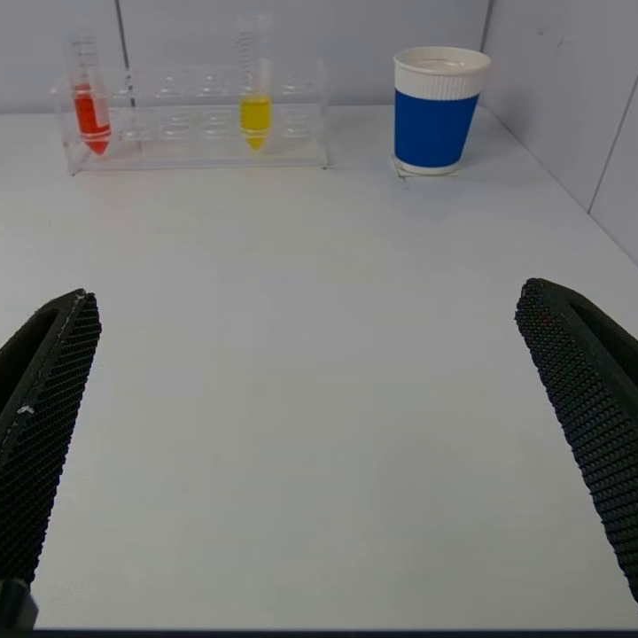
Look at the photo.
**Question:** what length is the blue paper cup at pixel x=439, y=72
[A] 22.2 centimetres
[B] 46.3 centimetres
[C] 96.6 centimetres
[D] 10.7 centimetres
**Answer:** [D]

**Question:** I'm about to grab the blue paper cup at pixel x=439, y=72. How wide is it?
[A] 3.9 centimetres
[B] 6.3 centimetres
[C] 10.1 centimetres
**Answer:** [B]

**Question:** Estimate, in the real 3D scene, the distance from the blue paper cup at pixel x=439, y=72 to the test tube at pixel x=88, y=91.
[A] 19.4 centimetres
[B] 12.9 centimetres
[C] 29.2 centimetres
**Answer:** [C]

